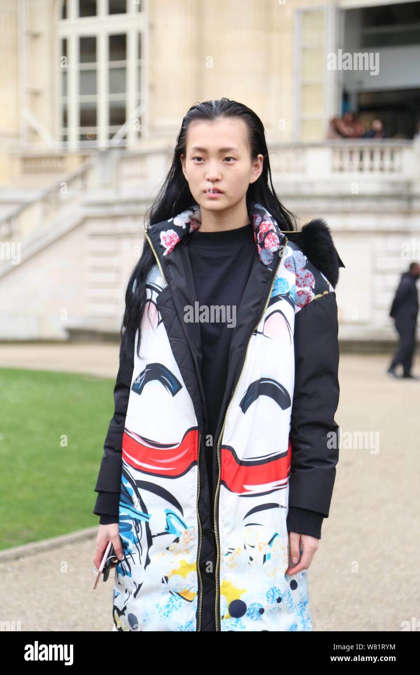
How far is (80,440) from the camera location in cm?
858

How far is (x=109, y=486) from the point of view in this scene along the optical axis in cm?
271

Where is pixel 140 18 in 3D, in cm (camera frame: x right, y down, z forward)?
(-175, -802, 2331)

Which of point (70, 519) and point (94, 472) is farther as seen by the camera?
point (94, 472)

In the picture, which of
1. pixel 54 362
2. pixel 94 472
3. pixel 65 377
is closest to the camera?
pixel 94 472

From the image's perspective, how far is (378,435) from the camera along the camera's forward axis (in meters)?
9.13

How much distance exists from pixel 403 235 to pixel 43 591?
14.4 metres

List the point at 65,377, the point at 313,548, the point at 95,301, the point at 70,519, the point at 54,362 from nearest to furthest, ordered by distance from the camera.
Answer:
the point at 313,548 → the point at 70,519 → the point at 65,377 → the point at 54,362 → the point at 95,301

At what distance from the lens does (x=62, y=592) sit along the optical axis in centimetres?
469

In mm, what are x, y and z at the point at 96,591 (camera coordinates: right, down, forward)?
(-579, 1296, 4734)

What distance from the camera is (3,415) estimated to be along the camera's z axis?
9695 millimetres

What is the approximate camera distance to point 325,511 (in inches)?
103

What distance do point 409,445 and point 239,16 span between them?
51.6 ft

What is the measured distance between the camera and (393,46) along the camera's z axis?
23906 mm

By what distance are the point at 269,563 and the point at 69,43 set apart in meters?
23.7

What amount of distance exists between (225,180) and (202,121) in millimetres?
188

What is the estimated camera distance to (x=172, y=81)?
22.4m

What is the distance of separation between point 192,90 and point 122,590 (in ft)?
68.8

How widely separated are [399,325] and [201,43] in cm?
1134

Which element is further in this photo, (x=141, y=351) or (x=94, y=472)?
(x=94, y=472)

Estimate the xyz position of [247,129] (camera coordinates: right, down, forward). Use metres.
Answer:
(0.11, -0.60, 2.68)

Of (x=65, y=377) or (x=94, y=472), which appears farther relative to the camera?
(x=65, y=377)

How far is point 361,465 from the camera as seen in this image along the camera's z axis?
313 inches
